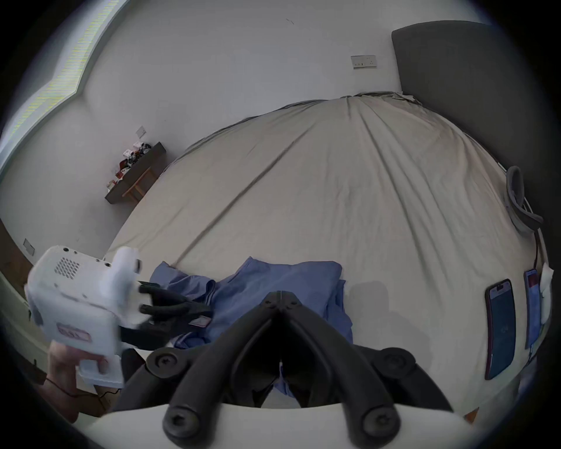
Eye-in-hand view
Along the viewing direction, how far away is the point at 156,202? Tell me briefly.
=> Looks like 0.738 m.
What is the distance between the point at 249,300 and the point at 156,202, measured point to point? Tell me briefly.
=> Close to 0.840 m.
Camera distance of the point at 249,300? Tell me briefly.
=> Somewhere near 0.231 m.
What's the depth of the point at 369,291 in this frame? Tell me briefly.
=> 0.201 m, roughly.
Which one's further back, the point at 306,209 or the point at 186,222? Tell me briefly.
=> It would be the point at 186,222.
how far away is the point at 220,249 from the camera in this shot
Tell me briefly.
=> The point at 220,249 sits about 0.350 m away.
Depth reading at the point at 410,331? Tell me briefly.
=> About 0.143 m.
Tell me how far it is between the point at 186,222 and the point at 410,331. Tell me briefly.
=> Just about 0.587 m.
